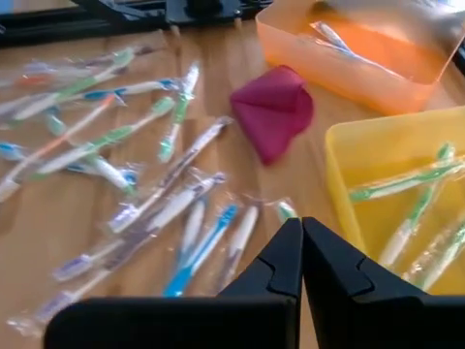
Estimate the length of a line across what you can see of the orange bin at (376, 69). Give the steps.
Physical size ≈ 27.4 cm
Edge pixels: (265, 57), (451, 57)
Apparent size = 451 − 265 = 186 px
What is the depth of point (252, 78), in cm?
45.8
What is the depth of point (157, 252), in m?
0.311
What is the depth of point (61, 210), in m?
0.340
